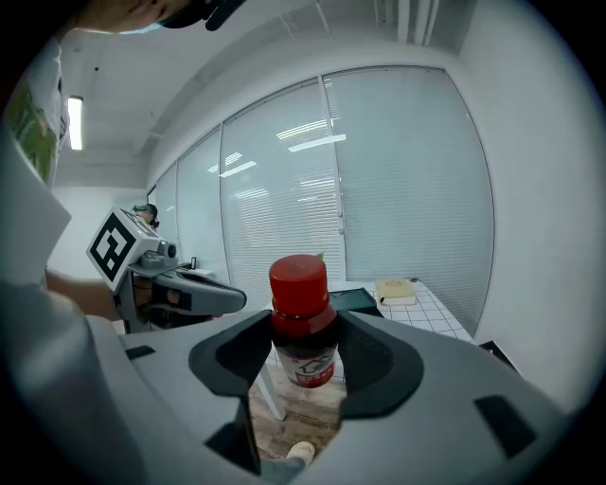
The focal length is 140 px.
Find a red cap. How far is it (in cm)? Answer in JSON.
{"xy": [297, 277], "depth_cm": 8.4}
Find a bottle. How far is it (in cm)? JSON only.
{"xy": [304, 317], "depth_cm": 8.7}
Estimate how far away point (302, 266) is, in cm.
9.5
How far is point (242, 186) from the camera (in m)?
1.143
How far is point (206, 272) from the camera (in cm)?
137.1
